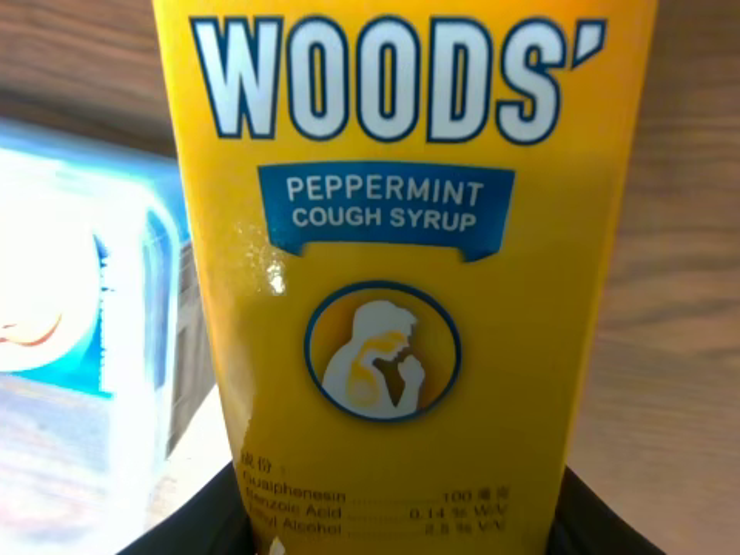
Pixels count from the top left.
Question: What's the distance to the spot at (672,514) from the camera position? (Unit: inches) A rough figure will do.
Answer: The depth is 10 in.

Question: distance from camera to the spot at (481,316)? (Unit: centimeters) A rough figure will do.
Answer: Roughly 5 cm from the viewpoint.

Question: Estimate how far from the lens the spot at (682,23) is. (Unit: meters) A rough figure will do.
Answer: Maybe 0.18 m.

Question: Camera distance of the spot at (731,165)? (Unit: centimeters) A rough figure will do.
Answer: Depth: 19 cm.

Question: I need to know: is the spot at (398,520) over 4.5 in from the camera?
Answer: no

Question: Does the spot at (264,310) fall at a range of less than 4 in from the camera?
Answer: yes

